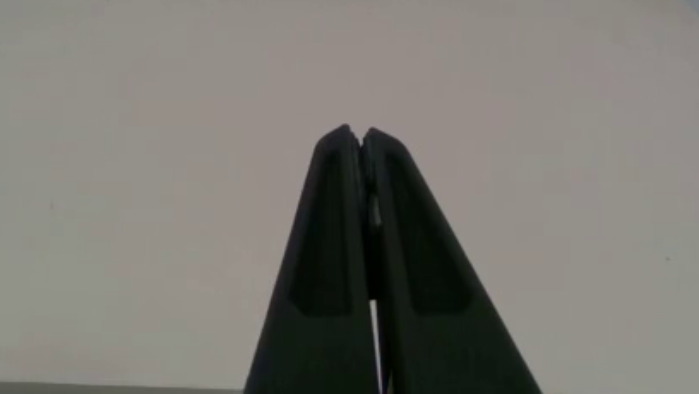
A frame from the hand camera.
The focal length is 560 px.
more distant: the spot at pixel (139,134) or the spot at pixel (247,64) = The spot at pixel (247,64).
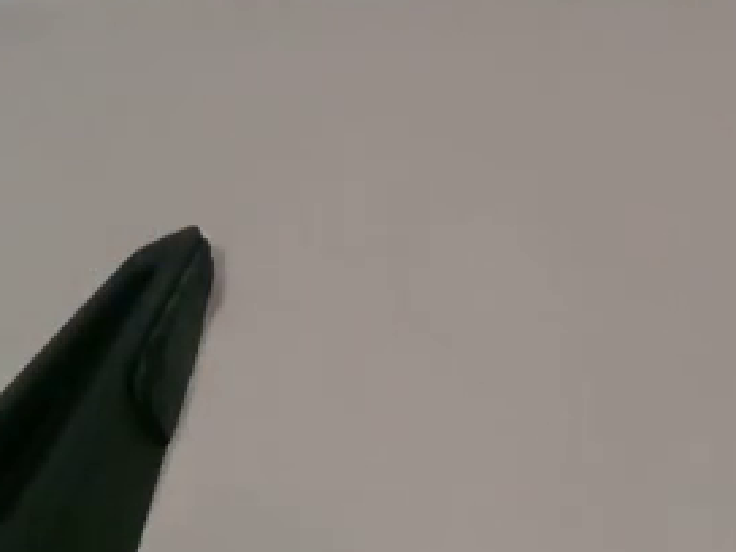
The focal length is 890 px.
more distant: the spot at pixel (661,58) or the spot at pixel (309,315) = The spot at pixel (661,58).
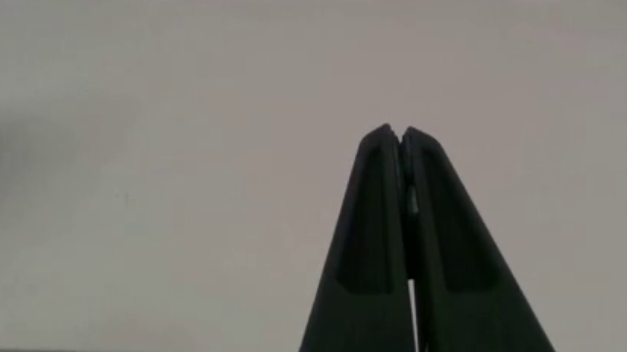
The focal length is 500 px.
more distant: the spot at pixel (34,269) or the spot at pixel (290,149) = The spot at pixel (290,149).
